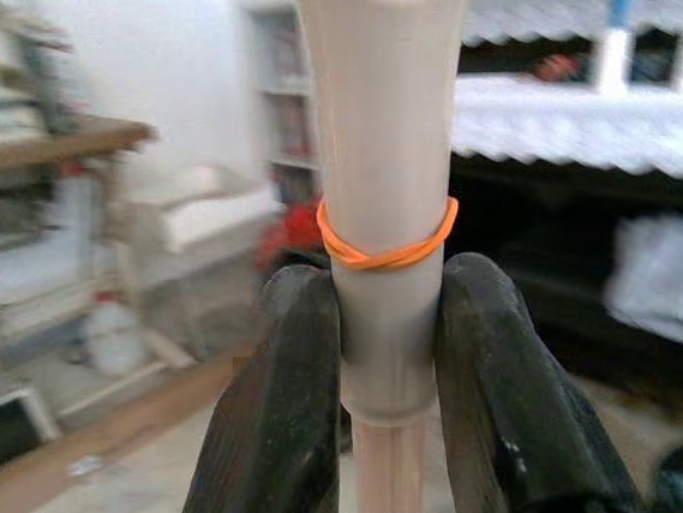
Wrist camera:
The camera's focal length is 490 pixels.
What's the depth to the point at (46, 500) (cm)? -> The estimated depth of the point at (46, 500) from the camera is 97.9 centimeters.
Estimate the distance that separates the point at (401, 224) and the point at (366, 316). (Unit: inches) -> Straight-line distance, the point at (401, 224) to the point at (366, 316): 0.8 inches.
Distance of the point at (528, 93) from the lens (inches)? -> The distance between the lens and the point at (528, 93) is 31.7 inches.
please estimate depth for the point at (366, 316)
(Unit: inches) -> The point at (366, 316) appears at a camera distance of 3.4 inches.
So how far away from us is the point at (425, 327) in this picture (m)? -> Relative to the camera, the point at (425, 327) sits at a depth of 0.089 meters.
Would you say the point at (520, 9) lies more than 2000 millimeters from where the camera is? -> No
